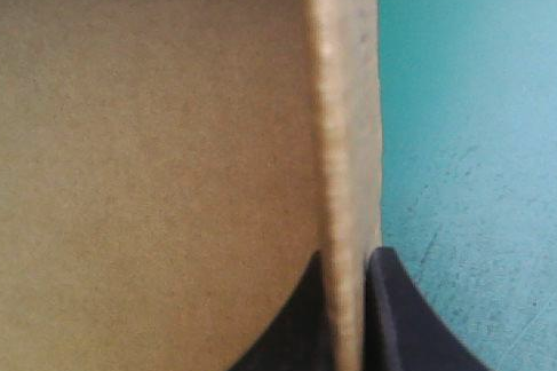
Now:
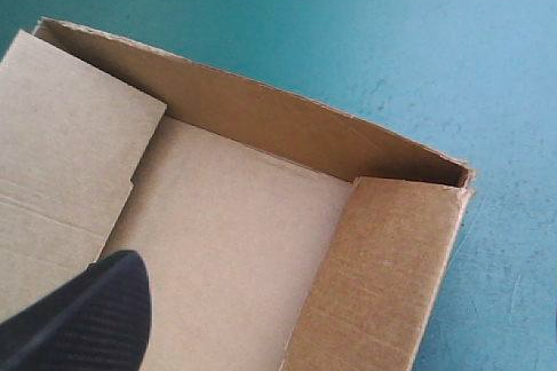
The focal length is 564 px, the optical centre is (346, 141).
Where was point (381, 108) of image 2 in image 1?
[468, 173]
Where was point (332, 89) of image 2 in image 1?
[423, 148]
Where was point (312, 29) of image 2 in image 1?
[414, 90]
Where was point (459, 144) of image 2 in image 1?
[542, 222]
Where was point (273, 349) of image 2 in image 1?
out of view
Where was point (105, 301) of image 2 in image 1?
on the gripper
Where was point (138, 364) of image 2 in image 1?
on the gripper
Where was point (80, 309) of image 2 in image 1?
on the gripper
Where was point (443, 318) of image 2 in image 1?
out of view
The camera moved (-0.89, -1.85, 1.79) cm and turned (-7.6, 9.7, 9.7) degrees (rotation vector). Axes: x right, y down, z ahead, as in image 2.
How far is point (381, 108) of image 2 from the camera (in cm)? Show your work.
In image 1: (468, 173)
Lens distortion: small
With the camera's turn undone = (468, 173) rotated by (7.6, -9.7, -9.7) degrees = (369, 86)
Parallax in y = 86 - 108 = -22 px
Pixels from centre = 86 - 141 = -55 px
Depth = (focal length · move down - pixels from centre · move ahead) / parallax = (564 · (-1.85) - (-55) · 1.79) / (-22) = (-1043.4 - (-98.45)) / (-22) = -944.95 / (-22) = 43.0 cm
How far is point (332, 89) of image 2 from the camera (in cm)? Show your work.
In image 1: (423, 148)
Lens distortion: small
With the camera's turn undone = (423, 148) rotated by (7.6, -9.7, -9.7) degrees = (321, 68)
Parallax in y = 68 - 89 = -21 px
Pixels from centre = 68 - 141 = -73 px
Depth = (focal length · move down - pixels from centre · move ahead) / parallax = (564 · (-1.85) - (-73) · 1.79) / (-21) = (-1043.4 - (-130.67)) / (-21) = -912.73 / (-21) = 43.5 cm
